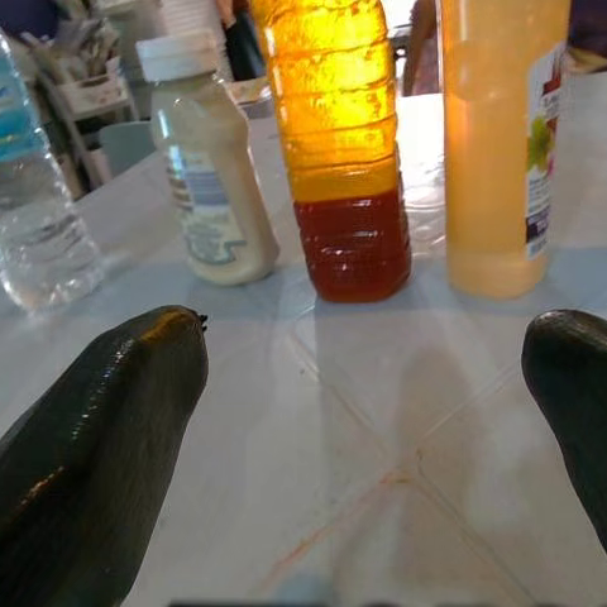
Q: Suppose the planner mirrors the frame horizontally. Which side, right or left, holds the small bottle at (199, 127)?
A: right
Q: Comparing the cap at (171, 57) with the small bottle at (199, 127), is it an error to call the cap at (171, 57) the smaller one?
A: no
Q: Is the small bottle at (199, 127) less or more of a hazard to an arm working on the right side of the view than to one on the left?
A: less
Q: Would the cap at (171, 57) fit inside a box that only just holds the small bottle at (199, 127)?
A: yes
